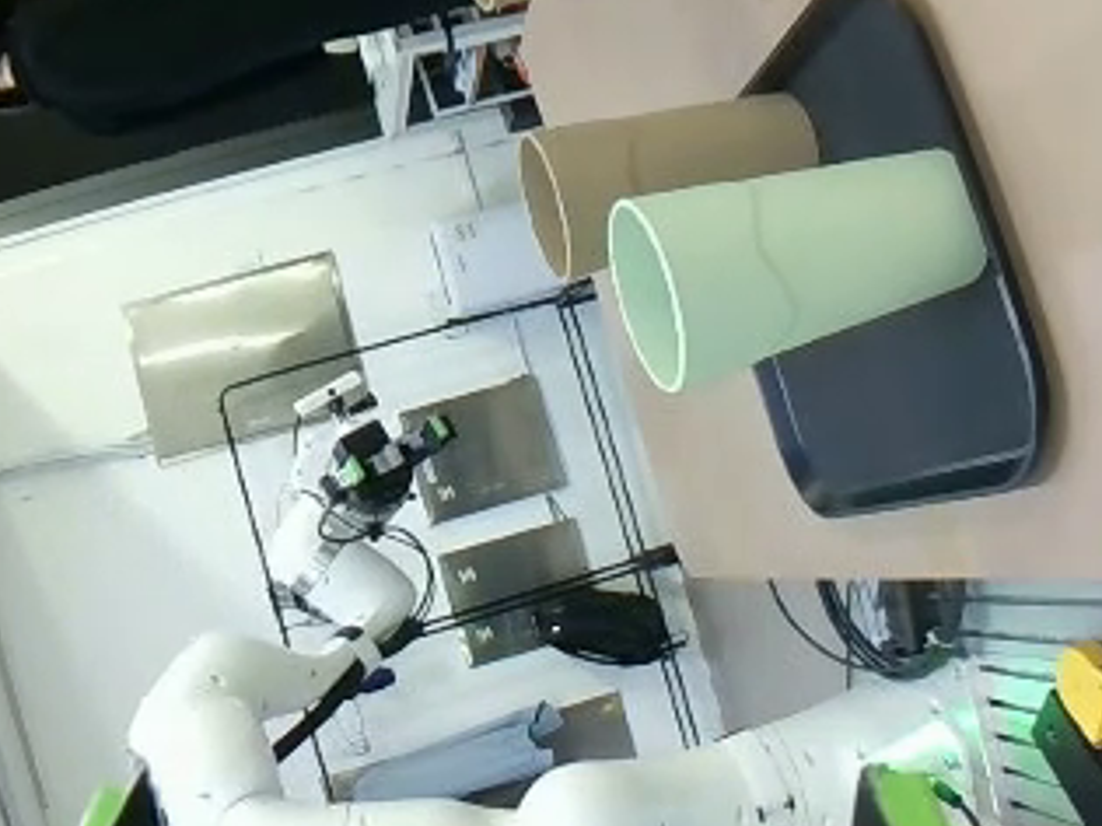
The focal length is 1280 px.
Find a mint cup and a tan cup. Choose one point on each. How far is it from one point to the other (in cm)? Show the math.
Mint cup: at (736, 274), depth ≈ 51.0 cm
Tan cup: at (582, 169), depth ≈ 65.4 cm
Offset in the image plane ≈ 9.0 cm
Depth offset = 65.4 - 51.0 = 14.4 cm
Total distance = √(offset in the image plane² + depth offset²) = √(9.0² + 14.4²) = 17.0 cm
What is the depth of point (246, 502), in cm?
429.1
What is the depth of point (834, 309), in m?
0.534
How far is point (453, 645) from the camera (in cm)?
412.9
